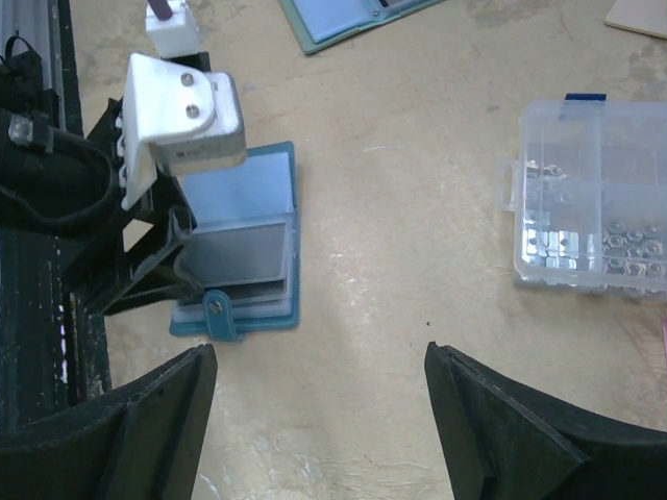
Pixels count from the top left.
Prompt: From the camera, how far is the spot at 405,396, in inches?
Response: Roughly 12.0 in from the viewpoint.

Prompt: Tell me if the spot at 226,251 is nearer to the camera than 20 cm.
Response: no

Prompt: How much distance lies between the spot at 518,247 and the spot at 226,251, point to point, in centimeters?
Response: That's roughly 21.6 cm.

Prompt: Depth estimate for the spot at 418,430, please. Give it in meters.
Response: 0.293 m.

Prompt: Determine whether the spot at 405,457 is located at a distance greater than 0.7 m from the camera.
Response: no

